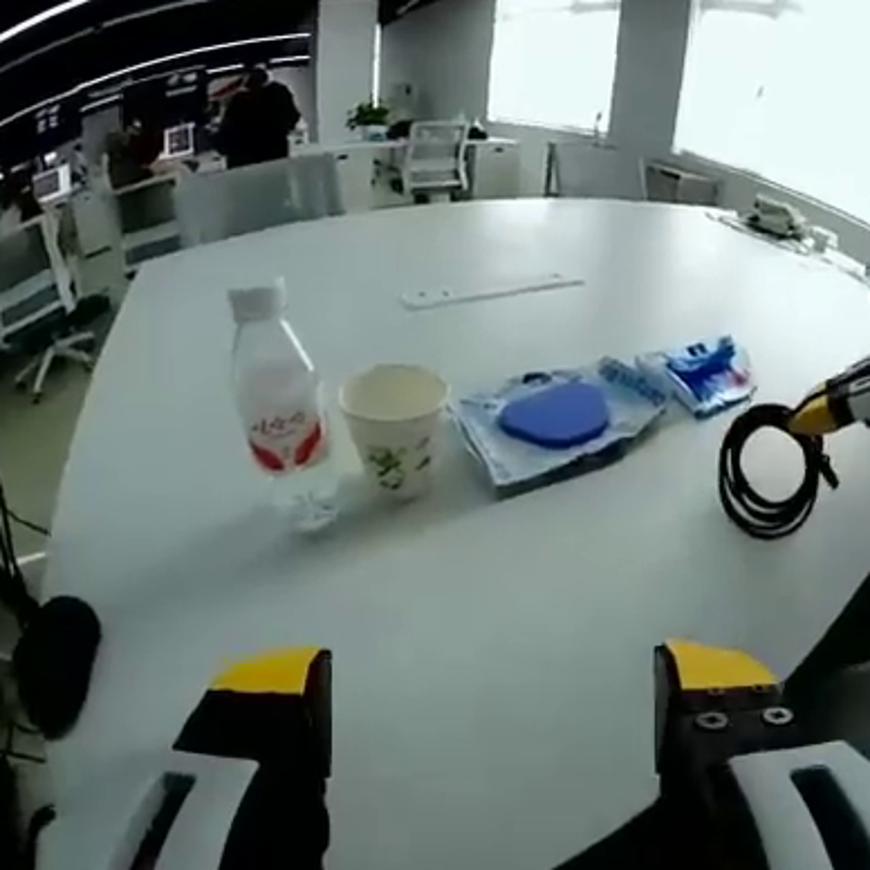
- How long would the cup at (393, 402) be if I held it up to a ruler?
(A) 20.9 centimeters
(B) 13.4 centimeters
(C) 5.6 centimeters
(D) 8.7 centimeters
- (D) 8.7 centimeters
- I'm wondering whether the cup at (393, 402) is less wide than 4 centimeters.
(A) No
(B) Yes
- (A) No
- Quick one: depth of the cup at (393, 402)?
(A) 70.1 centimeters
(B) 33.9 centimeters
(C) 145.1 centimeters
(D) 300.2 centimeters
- (B) 33.9 centimeters
